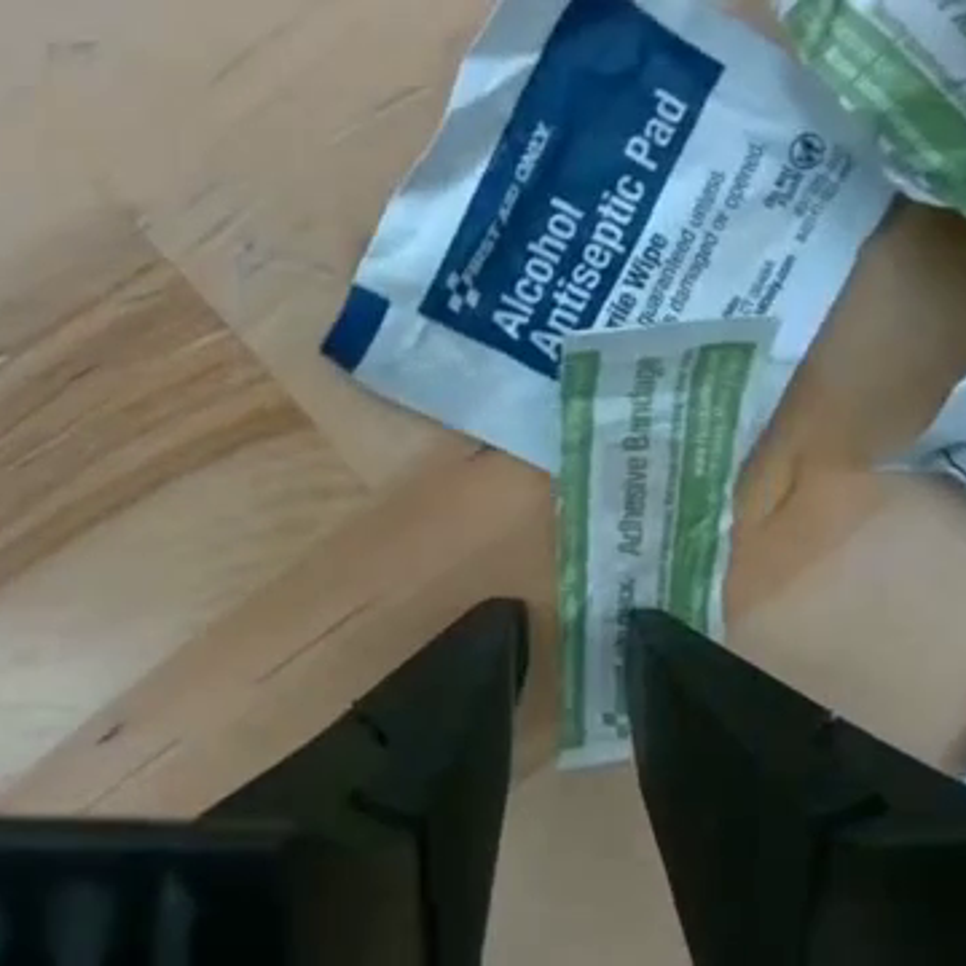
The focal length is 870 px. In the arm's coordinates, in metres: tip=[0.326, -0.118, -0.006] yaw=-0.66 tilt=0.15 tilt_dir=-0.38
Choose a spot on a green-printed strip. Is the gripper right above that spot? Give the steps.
Green-printed strip: pixel (639, 497)
Where the gripper would land: (551, 644)
Error right in the image ≈ 0.008 m
Error up in the image ≈ 0.021 m
Image right, in the arm's axes = (cos(yaw), sin(yaw)) = (cos(-0.66), sin(-0.66)) = (0.790, -0.613)
Image up, in the arm's axes = (-sin(yaw), cos(yaw)) = (0.613, 0.790)
Move = error right × image right + error up × image up = 0.008 × (0.790, -0.613) + 0.021 × (0.613, 0.790) = (0.019, 0.012) m
Goal = tip + move = (0.326, -0.118) + (0.019, 0.012) = (0.345, -0.106) m
Length of the move = √(0.019² + 0.012²) = 0.022 m
Lined up (within 0.02 m)? 0.022 ≥ 0.02, so no
